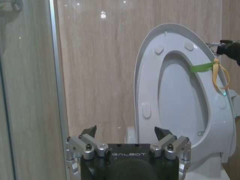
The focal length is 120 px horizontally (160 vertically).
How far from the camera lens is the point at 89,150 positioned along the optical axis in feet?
0.47

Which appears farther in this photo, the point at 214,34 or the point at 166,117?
the point at 214,34

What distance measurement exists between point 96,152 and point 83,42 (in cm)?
73.4

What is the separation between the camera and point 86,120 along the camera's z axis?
2.665ft

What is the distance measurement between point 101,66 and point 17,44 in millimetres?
505

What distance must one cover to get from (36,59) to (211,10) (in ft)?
3.76

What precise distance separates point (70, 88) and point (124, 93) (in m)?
0.35

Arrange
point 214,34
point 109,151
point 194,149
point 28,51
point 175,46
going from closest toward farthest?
point 109,151 < point 194,149 < point 175,46 < point 28,51 < point 214,34

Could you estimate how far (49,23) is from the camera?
28.65 inches

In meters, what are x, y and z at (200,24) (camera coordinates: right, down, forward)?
(0.522, -0.339, 0.807)

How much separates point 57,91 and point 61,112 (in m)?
0.10

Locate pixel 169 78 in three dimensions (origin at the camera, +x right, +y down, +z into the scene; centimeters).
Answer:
(21.0, -4.6, 53.4)

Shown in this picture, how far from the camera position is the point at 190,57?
19.85 inches

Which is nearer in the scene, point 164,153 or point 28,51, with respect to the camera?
point 164,153

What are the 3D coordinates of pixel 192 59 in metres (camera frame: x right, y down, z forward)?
(0.291, -0.101, 0.502)

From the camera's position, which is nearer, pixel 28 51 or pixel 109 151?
pixel 109 151

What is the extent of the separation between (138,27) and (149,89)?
1.424 ft

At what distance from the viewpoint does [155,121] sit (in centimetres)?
45.9

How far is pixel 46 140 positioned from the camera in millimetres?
724

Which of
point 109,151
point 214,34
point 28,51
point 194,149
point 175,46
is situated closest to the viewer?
point 109,151

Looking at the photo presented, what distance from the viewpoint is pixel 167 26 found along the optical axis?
535mm

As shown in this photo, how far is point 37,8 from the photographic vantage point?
72.3cm

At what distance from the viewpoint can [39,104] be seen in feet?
2.40
